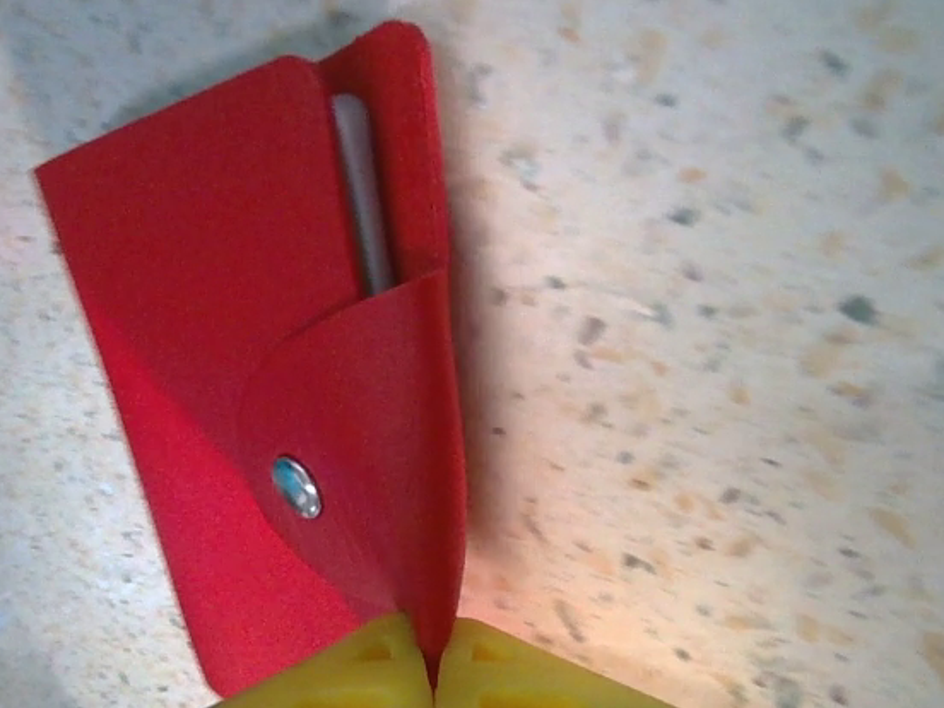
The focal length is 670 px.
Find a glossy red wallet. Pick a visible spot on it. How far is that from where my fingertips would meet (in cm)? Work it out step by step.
Where the fingertips would meet: at (436, 655), depth ≈ 9.3 cm
Glossy red wallet: at (250, 349), depth ≈ 10.1 cm
Ahead = object depth - fingertip depth = 10.1 - 9.3 = 0.8 cm
Right of the fingertips ≈ -2.8 cm
Down from the fingertips ≈ -4.3 cm
Total distance = √(ahead² + right² + down²) = √(0.8² + (-2.8)² + (-4.3)²) = 5.2 cm
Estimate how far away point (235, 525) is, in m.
0.123
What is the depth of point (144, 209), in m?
0.106
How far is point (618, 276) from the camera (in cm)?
7.2
